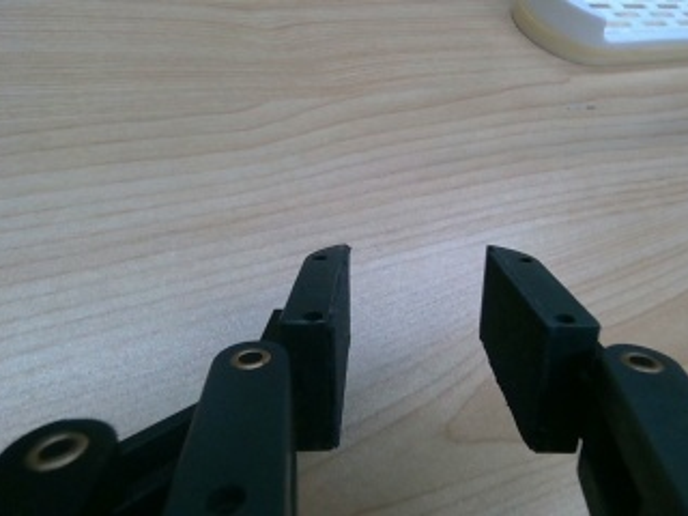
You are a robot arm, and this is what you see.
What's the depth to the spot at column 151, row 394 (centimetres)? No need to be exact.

11 cm

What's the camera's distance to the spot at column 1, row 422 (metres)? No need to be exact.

0.10 m

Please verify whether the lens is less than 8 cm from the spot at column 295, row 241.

Nope

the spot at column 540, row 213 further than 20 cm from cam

Nope

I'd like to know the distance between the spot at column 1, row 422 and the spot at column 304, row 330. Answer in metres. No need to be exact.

0.08 m

